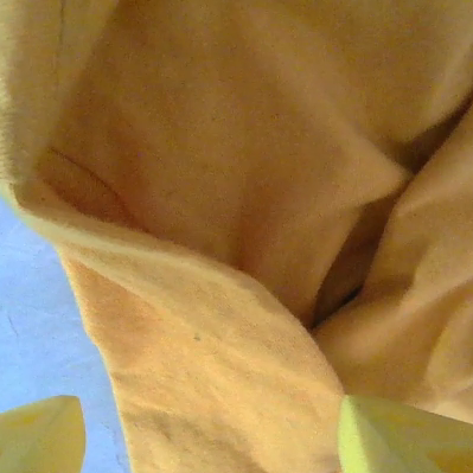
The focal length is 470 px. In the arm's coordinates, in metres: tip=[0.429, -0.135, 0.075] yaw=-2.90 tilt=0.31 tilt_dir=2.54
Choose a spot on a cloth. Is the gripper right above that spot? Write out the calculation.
Cloth: pixel (304, 176)
Where the gripper would land: (170, 253)
Offset right in the picture: about 0.036 m
Offset up in the picture: about 0.022 m
Picture right, in the arm's axes = (cos(yaw), sin(yaw)) = (cos(-2.90), sin(-2.90)) = (-0.971, -0.239)
Picture up, in the arm's axes = (-sin(yaw), cos(yaw)) = (0.239, -0.971)
Move = offset right * picture right + offset up * picture up = 0.036 * (-0.971, -0.239) + 0.022 * (0.239, -0.971) = (-0.030, -0.030) m
Target = tip + move = (0.429, -0.135) + (-0.030, -0.030) = (0.399, -0.165) m
Length of the move = sqrt((-0.030)^2 + (-0.030)^2) = 0.042 m
Lined up (within 0.02 m)? 0.042 >= 0.02, so no
